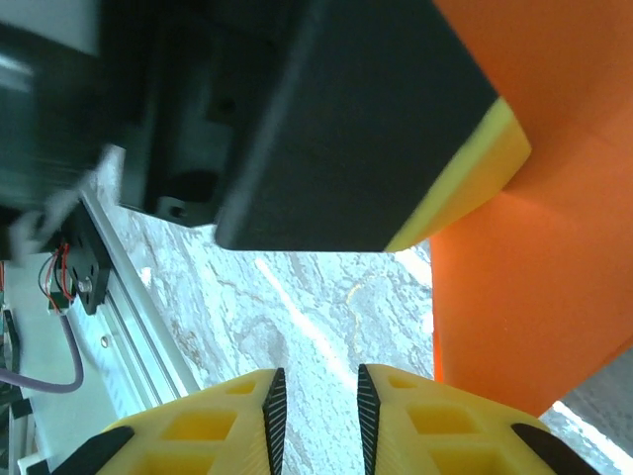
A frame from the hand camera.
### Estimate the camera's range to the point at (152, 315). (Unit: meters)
0.262

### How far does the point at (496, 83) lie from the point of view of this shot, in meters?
0.097

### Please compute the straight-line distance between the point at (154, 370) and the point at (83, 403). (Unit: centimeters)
22.2

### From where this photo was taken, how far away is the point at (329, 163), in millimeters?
64

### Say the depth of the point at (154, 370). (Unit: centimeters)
27.2

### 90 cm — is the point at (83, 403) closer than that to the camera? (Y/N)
Y

